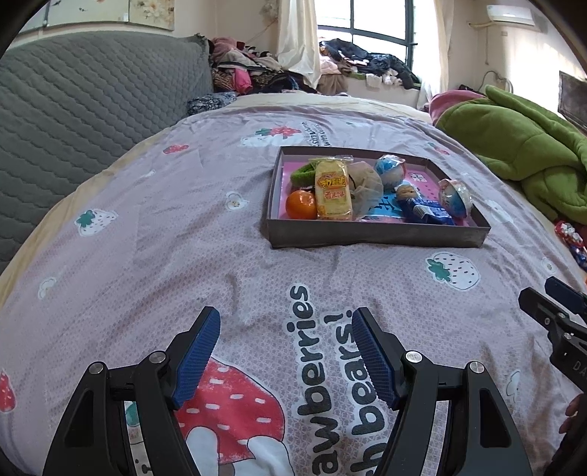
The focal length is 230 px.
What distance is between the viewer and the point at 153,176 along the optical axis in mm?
379

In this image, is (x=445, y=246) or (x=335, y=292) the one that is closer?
(x=335, y=292)

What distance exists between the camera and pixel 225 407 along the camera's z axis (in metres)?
0.11

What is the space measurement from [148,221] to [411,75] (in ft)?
10.77

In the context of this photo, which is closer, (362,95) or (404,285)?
(404,285)

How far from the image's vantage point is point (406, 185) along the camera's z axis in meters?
0.30

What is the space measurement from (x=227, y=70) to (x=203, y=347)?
6.430ft

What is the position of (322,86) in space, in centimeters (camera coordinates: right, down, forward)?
(33.1, -168.7, 216.6)

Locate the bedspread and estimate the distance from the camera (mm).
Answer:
(179, 236), 244 mm

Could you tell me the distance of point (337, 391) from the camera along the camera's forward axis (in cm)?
12.5

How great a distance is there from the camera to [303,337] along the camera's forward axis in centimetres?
16.5

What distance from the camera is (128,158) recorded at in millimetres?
497

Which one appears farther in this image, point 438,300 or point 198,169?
point 198,169

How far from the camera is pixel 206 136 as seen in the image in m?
0.55

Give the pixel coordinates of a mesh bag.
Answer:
(364, 184)

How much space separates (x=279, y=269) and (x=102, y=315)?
0.18m

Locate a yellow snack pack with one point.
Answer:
(331,191)

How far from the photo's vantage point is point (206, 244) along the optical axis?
235mm

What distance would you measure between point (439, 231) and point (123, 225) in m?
0.41

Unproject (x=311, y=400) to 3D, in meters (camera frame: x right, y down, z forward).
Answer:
(0.012, 0.104, 0.121)

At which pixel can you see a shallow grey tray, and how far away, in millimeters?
(378,236), 242 millimeters

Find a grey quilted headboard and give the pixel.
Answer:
(66, 105)
